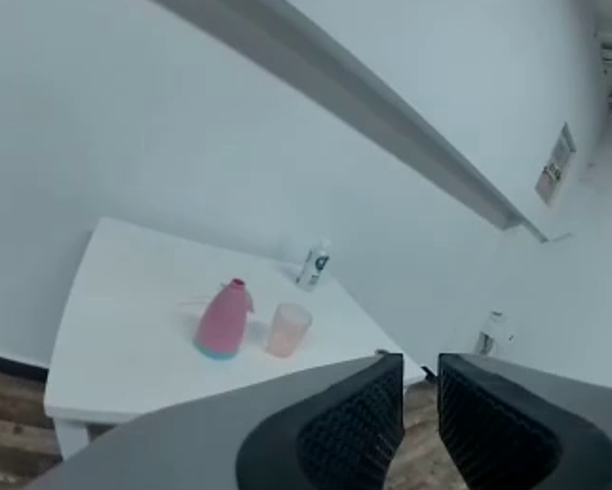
Camera distance of the surface at [170, 95]? (Unit: m)

around 0.809 m

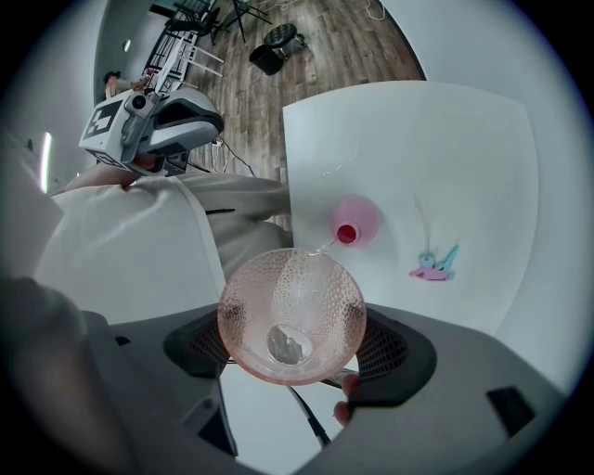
Camera distance of the surface at [301, 122]? (Unit: m)

around 0.272 m

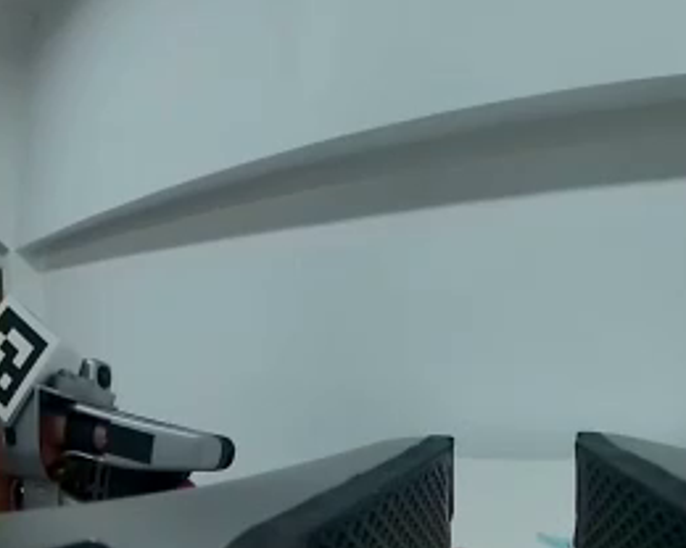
Camera distance of the surface at [449, 109]? (Unit: m)

around 0.715 m

